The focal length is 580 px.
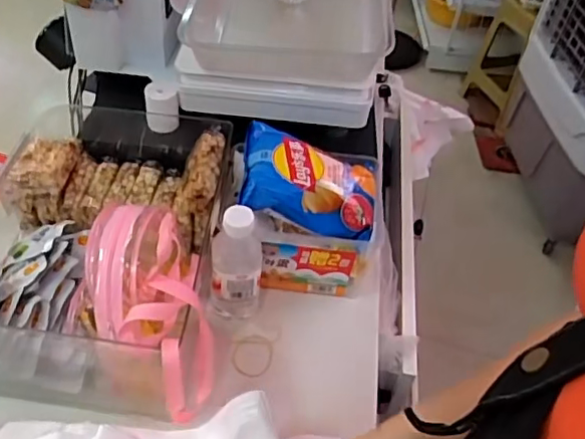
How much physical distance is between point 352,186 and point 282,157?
9.0 cm

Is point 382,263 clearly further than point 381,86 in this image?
No

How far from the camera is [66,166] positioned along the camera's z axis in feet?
2.33

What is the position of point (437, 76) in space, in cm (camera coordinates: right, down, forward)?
(54.2, -53.9, 221.4)

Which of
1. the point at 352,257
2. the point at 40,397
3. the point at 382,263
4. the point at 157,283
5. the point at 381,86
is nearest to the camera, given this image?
the point at 157,283

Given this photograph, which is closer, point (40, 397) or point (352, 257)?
point (40, 397)

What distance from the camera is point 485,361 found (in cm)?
148.1

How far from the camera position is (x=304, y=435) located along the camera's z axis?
612 mm

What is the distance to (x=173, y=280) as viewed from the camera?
533 mm

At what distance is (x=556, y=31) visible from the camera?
1.61 meters

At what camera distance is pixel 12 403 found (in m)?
0.61

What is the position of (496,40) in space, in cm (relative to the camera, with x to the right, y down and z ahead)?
(69.3, -61.5, 202.6)

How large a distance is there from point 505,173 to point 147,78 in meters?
1.40

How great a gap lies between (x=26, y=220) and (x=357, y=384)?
0.45 m

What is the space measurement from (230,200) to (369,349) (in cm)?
24.0

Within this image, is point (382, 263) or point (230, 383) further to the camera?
point (382, 263)

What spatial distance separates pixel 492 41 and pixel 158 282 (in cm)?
182.1

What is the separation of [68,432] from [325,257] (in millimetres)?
322

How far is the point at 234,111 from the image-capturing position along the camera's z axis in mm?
751

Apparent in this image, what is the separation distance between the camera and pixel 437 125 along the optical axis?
1.14 m

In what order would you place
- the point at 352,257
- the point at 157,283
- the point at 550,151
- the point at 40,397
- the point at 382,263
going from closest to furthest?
the point at 157,283
the point at 40,397
the point at 352,257
the point at 382,263
the point at 550,151

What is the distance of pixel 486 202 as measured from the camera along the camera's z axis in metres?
1.77

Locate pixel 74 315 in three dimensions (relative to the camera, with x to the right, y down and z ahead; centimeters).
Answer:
(-23.3, 10.2, 61.3)
